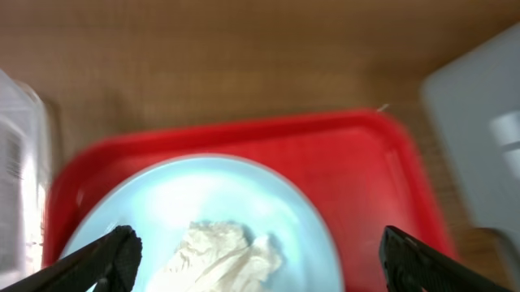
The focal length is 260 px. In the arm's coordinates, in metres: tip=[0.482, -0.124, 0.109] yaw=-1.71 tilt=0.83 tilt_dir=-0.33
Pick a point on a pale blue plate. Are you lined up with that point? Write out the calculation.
Pale blue plate: pixel (215, 187)
Where the gripper would land if lowered straight down: (227, 241)
Error right in the picture ~ -0.012 m
Error up in the picture ~ 0.040 m
Picture right, in the arm's axes = (cos(yaw), sin(yaw)) = (cos(-1.71), sin(-1.71)) = (-0.139, -0.990)
Picture up, in the arm's axes = (-sin(yaw), cos(yaw)) = (0.990, -0.139)
Move = error right * picture right + error up * picture up = -0.012 * (-0.139, -0.990) + 0.040 * (0.990, -0.139) = (0.041, 0.006) m
Target = tip + move = (0.482, -0.124) + (0.041, 0.006) = (0.523, -0.118) m
Distance to move = sqrt(0.041**2 + 0.006**2) = 0.041 m
Lined up (within 0.02 m)? 0.041 >= 0.02, so no
